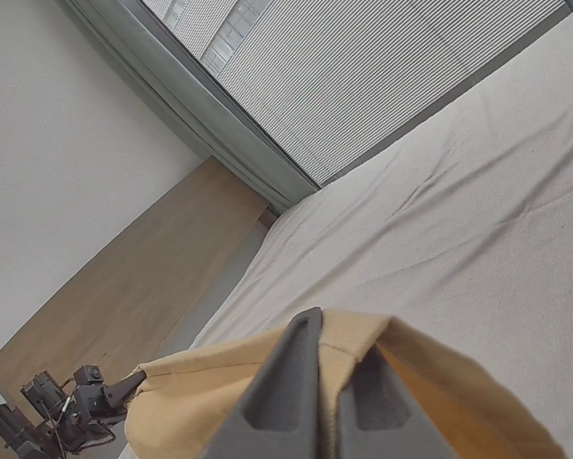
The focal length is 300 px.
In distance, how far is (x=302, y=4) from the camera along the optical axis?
971 mm

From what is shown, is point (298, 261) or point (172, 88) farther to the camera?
point (172, 88)

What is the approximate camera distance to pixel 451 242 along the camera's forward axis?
0.459m

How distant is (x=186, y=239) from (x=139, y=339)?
43.4 centimetres

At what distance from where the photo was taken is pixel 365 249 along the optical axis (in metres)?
0.675

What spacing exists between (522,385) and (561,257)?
153mm

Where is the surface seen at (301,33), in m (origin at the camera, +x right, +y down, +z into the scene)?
(0.045, -0.775, 1.054)

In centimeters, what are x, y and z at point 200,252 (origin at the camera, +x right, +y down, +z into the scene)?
(-35.4, 10.0, 127.8)

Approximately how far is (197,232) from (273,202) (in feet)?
1.375

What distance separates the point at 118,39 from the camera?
1216 millimetres

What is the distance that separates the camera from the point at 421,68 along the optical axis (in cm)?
94.0

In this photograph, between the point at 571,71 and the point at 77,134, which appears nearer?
the point at 571,71

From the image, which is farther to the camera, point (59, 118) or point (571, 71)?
point (59, 118)

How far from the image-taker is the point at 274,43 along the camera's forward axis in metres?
1.130

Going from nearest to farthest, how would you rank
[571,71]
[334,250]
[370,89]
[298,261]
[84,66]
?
[571,71], [334,250], [298,261], [370,89], [84,66]

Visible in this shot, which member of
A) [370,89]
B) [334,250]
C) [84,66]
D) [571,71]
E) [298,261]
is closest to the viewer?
[571,71]

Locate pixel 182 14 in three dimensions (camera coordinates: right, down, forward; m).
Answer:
(-0.547, -1.007, 1.216)

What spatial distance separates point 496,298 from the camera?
328 mm

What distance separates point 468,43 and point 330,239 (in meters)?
0.829

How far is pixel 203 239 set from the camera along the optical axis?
130.7 centimetres

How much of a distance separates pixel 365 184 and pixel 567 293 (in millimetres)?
761

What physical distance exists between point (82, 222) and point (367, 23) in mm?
1313

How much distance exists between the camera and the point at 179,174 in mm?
1411
